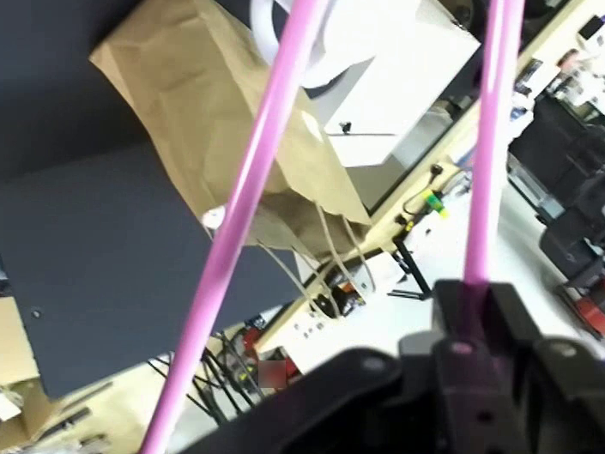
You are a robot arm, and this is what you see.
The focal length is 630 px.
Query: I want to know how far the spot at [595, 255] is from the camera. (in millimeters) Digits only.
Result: 2301
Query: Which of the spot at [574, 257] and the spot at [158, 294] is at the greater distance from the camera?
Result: spot at [574, 257]
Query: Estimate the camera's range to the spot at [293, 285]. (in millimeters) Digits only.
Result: 1038
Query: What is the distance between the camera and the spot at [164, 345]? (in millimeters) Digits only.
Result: 905
